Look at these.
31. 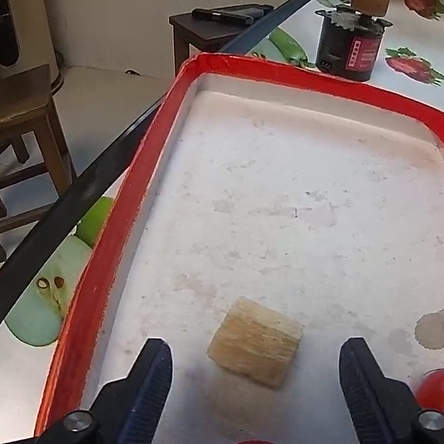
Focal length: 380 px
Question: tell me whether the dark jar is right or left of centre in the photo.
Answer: Right.

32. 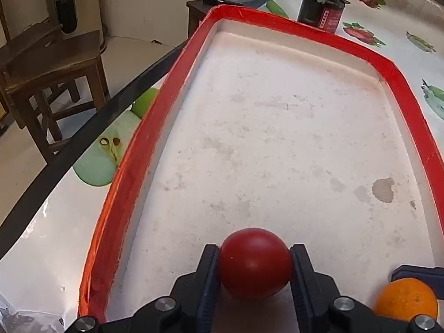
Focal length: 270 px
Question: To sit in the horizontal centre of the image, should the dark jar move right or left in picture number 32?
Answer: Left.

